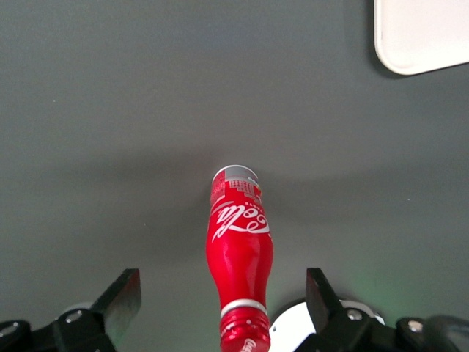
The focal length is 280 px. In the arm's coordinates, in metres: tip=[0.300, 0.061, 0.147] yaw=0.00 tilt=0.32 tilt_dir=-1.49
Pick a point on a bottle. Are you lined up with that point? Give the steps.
Bottle: at (239, 242)
Where the gripper would land: (222, 216)
Offset right in the picture ≈ 0.012 m
Offset up in the picture ≈ -0.004 m
Picture right, in the arm's axes = (cos(yaw), sin(yaw)) = (cos(0.00), sin(0.00)) = (1.000, 0.000)
Picture up, in the arm's axes = (-sin(yaw), cos(yaw)) = (0.000, 1.000)
Move = offset right · picture right + offset up · picture up = 0.012 · (1.000, 0.000) + (-0.004) · (0.000, 1.000) = (0.012, -0.004) m
Target = tip + move = (0.300, 0.061) + (0.012, -0.004) = (0.312, 0.057) m
Distance to move = √(0.012² + (-0.004)²) = 0.013 m
Lined up (within 0.02 m)? 0.013 < 0.02, so yes
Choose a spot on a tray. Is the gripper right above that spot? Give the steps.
Tray: at (422, 32)
Where the gripper would land: (222, 216)
Offset right in the picture ≈ 0.181 m
Offset up in the picture ≈ 0.119 m
Picture right, in the arm's axes = (cos(yaw), sin(yaw)) = (cos(0.00), sin(0.00)) = (1.000, 0.000)
Picture up, in the arm's axes = (-sin(yaw), cos(yaw)) = (0.000, 1.000)
Move = offset right · picture right + offset up · picture up = 0.181 · (1.000, 0.000) + 0.119 · (0.000, 1.000) = (0.181, 0.119) m
Target = tip + move = (0.300, 0.061) + (0.181, 0.119) = (0.481, 0.180) m
Distance to move = √(0.181² + 0.119²) = 0.217 m
Lined up (within 0.02 m)? 0.217 ≥ 0.02, so no
